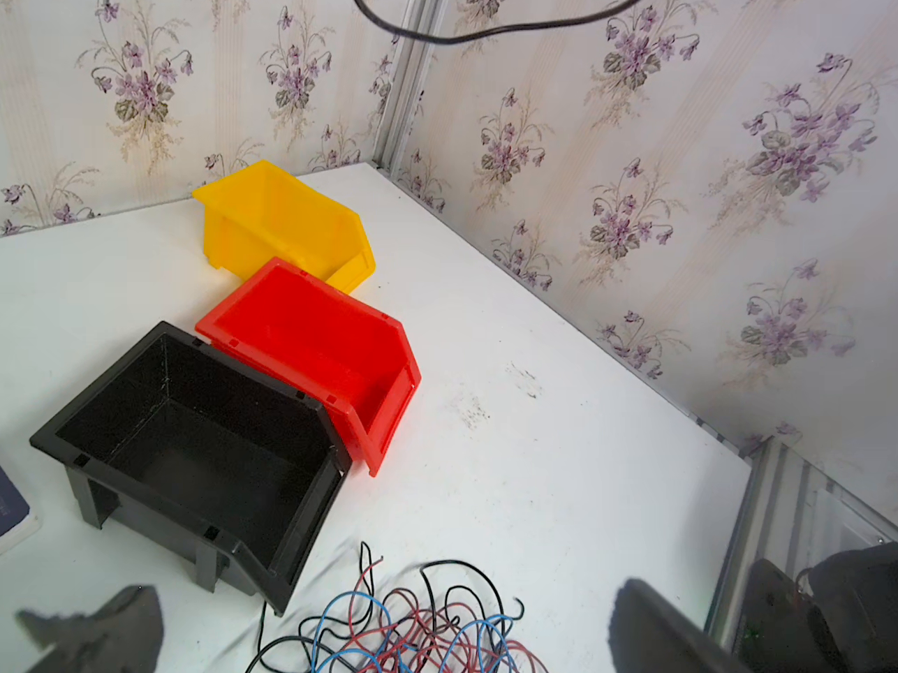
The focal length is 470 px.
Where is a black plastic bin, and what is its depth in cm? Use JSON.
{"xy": [197, 452], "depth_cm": 38.3}
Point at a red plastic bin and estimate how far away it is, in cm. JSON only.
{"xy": [295, 327], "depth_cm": 48.1}
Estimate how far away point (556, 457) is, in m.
0.496
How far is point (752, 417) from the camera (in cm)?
64.8
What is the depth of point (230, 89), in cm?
59.4
